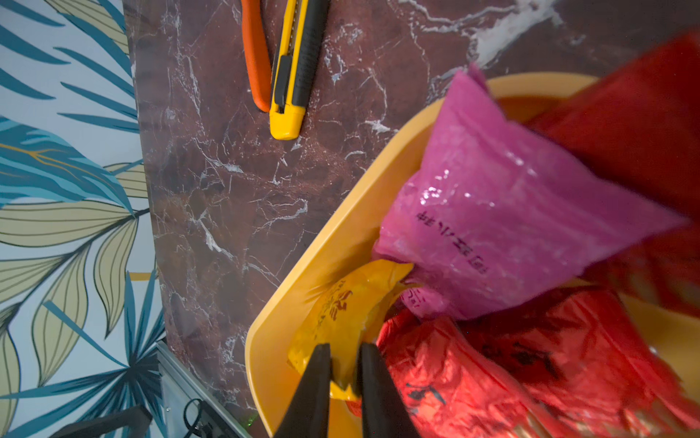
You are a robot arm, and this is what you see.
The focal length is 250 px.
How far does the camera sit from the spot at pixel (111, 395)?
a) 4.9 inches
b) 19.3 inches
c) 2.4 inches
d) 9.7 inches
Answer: b) 19.3 inches
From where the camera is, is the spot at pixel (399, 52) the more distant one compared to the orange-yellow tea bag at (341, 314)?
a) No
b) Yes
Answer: b) Yes
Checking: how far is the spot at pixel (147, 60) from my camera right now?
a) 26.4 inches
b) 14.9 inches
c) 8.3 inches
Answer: b) 14.9 inches
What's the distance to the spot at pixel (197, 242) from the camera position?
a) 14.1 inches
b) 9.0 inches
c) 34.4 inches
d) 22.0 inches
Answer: a) 14.1 inches
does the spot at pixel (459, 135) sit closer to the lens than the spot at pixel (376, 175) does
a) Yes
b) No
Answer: a) Yes
